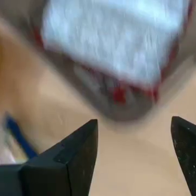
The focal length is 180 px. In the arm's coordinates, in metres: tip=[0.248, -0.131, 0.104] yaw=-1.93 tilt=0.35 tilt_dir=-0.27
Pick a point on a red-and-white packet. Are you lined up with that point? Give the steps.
Red-and-white packet: at (112, 32)
Spot straight below the gripper: (127, 111)
Offset right in the picture ≈ -0.017 m
Offset up in the picture ≈ 0.086 m
Picture right, in the arm's axes = (cos(yaw), sin(yaw)) = (cos(-1.93), sin(-1.93)) = (-0.352, -0.936)
Picture up, in the arm's axes = (-sin(yaw), cos(yaw)) = (0.936, -0.352)
Move = offset right × picture right + offset up × picture up = -0.017 × (-0.352, -0.936) + 0.086 × (0.936, -0.352) = (0.086, -0.014) m
Goal = tip + move = (0.248, -0.131) + (0.086, -0.014) = (0.334, -0.145) m
Distance to move = √(0.086² + (-0.014)²) = 0.087 m
Lined up (within 0.02 m)? 0.087 ≥ 0.02, so no
